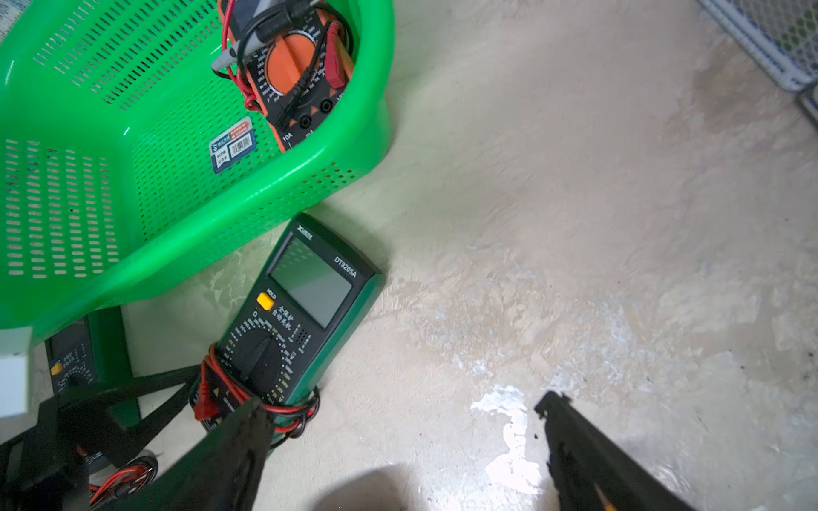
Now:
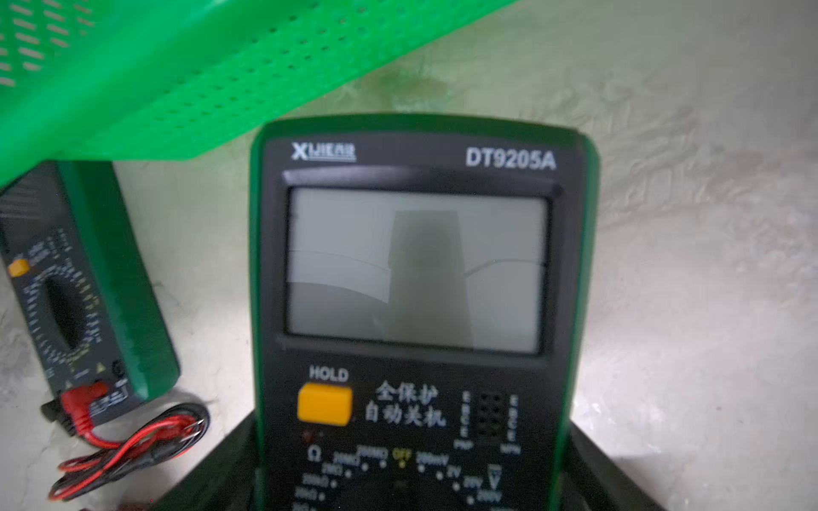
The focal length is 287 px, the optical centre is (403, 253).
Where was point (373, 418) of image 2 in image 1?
moved
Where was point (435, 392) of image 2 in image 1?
moved
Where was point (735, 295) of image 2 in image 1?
[418, 362]
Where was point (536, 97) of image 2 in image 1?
hidden
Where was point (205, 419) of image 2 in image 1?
[154, 467]
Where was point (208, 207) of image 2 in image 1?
[167, 322]
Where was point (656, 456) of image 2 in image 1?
[393, 470]
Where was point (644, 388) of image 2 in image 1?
[383, 424]
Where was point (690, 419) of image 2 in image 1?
[407, 442]
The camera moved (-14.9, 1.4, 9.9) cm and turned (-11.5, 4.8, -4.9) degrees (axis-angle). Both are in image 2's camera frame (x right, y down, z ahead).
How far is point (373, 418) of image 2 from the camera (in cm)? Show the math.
Same point in image 1: it moved, so can't triangulate
Depth by eye ≈ 7.1 cm
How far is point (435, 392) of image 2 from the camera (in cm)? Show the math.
Same point in image 1: it moved, so can't triangulate
Depth by eye ≈ 7.0 cm
